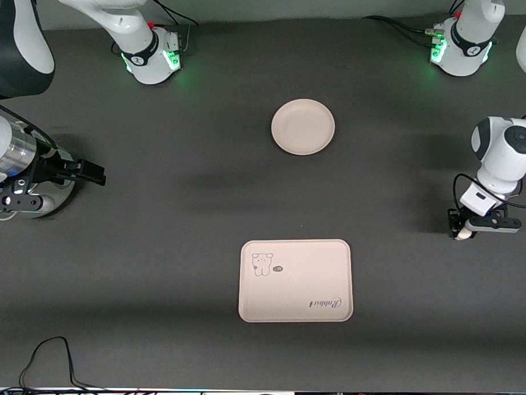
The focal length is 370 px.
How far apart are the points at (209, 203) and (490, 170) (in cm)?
74.9
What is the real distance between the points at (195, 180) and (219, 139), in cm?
15.1
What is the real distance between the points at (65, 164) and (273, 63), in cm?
78.7
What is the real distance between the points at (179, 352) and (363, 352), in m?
0.476
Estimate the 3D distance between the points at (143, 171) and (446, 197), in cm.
92.0
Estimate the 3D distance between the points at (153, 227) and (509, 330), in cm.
100.3
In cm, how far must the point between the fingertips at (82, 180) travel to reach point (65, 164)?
10.6
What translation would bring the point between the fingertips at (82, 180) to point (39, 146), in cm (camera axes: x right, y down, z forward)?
1.7, -5.1, -15.3
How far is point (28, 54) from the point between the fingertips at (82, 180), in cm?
32.5
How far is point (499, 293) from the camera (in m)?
0.984
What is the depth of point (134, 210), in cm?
111.0
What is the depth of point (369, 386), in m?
0.924
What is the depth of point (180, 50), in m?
1.296
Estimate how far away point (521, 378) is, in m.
0.914
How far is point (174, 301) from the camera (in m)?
1.014
